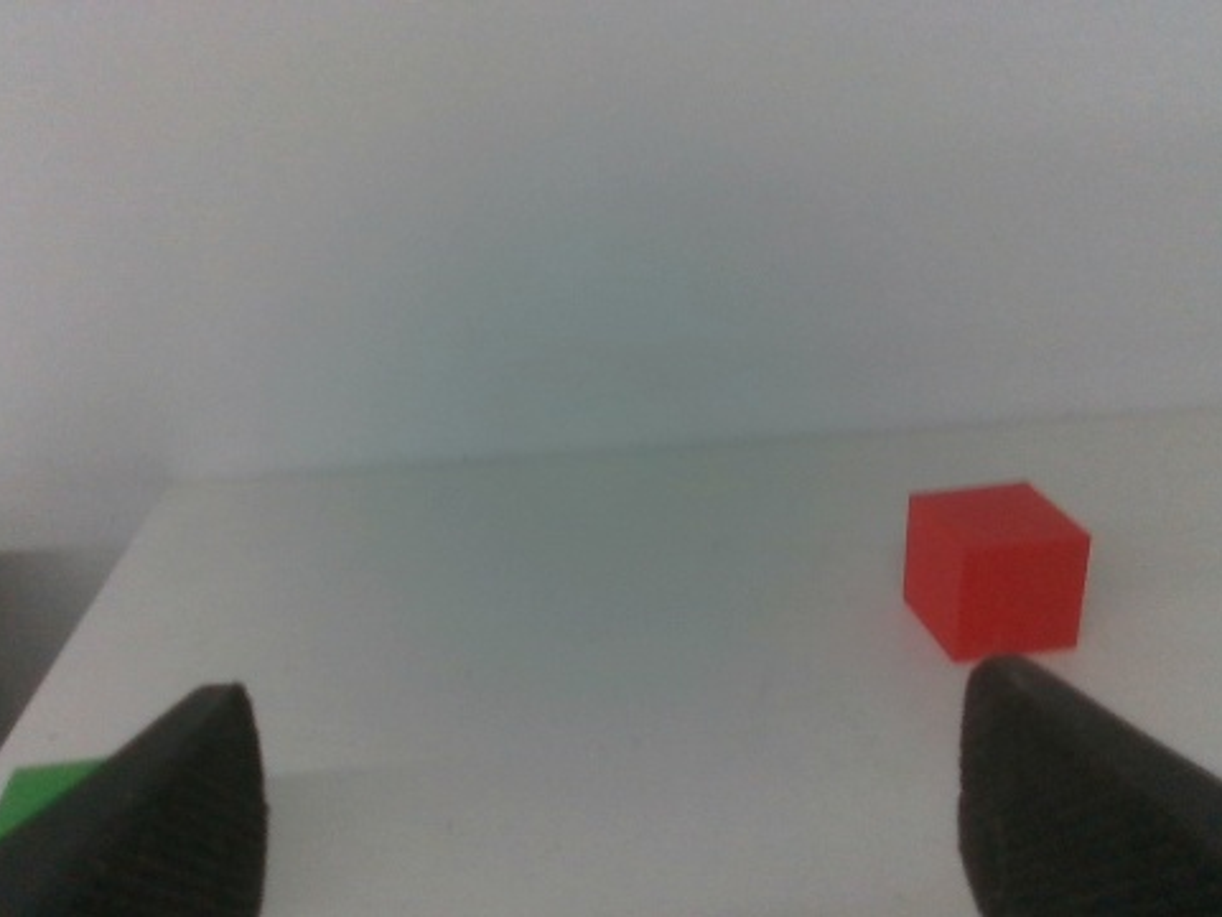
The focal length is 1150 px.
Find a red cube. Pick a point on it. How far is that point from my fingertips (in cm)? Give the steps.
Where the fingertips would meet: at (634, 741), depth ~ 11.9 cm
Red cube: at (996, 571), depth ~ 43.9 cm
Ahead = object depth - fingertip depth = 43.9 - 11.9 = 32.0 cm
Right of the fingertips ~ 14.8 cm
Down from the fingertips ~ 1.2 cm
Total distance = sqrt(ahead**2 + right**2 + down**2) = sqrt(32.0**2 + 14.8**2 + 1.2**2) = 35.3 cm
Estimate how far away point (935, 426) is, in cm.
67.2
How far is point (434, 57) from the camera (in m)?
0.58
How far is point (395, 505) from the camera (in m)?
0.63
